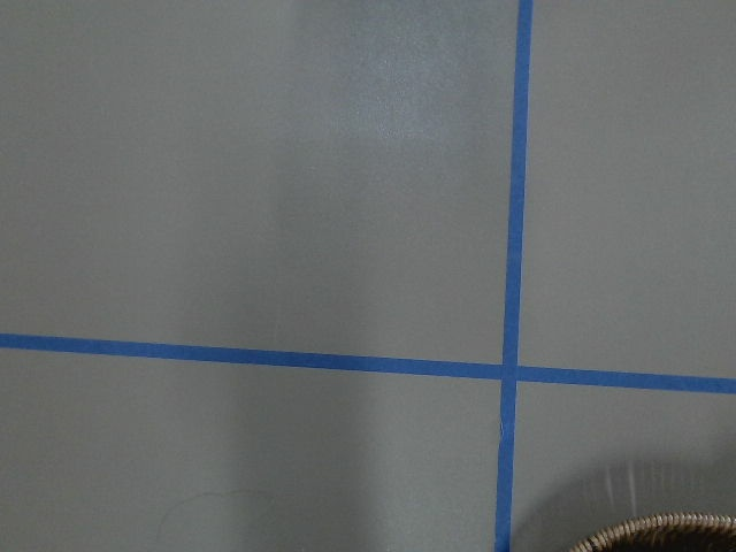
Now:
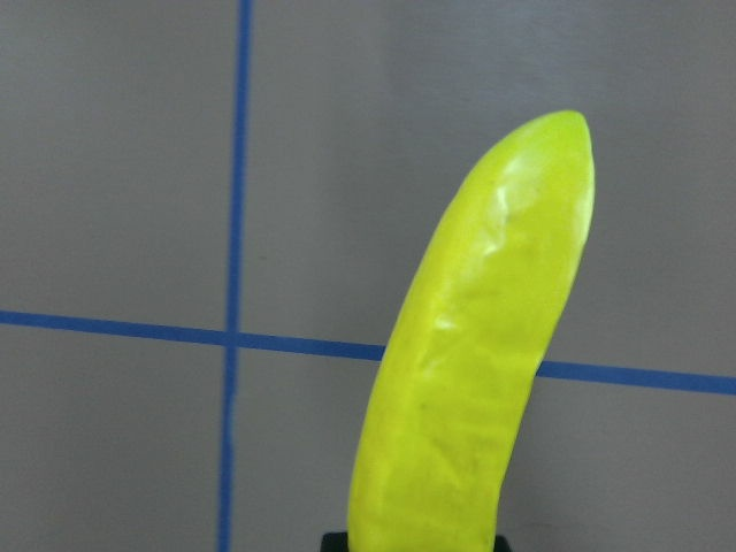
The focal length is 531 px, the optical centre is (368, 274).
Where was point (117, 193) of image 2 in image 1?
out of view
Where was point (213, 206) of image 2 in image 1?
out of view
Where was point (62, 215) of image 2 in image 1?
out of view
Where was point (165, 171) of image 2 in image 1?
out of view
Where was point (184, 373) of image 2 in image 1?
out of view
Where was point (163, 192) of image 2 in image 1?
out of view
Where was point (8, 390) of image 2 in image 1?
out of view
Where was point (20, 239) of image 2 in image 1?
out of view
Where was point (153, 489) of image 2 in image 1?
out of view
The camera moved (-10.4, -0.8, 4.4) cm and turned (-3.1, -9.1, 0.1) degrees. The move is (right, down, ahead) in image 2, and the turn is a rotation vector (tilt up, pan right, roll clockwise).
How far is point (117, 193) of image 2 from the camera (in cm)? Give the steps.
Match in image 1: out of view, so can't triangulate
Depth by eye ≈ 38.8 cm
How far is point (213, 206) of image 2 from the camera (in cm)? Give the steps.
Match in image 1: out of view, so can't triangulate
Depth by eye ≈ 37.3 cm
